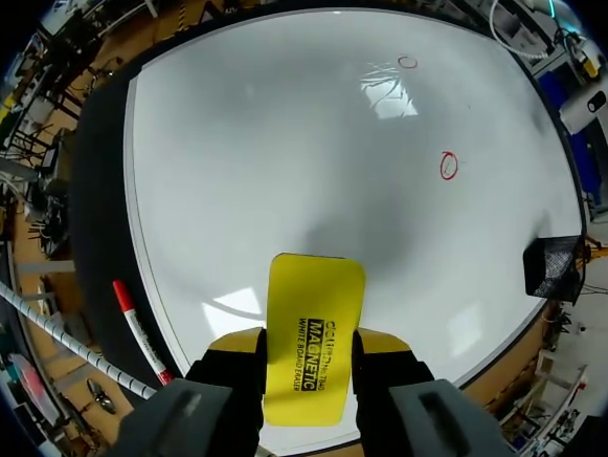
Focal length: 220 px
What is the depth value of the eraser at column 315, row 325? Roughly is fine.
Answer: Roughly 96 mm
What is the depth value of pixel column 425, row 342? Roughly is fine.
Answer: Roughly 182 mm
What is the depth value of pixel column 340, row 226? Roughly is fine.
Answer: Roughly 190 mm
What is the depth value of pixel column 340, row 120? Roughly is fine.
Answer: Roughly 199 mm
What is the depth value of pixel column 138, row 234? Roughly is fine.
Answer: Roughly 184 mm
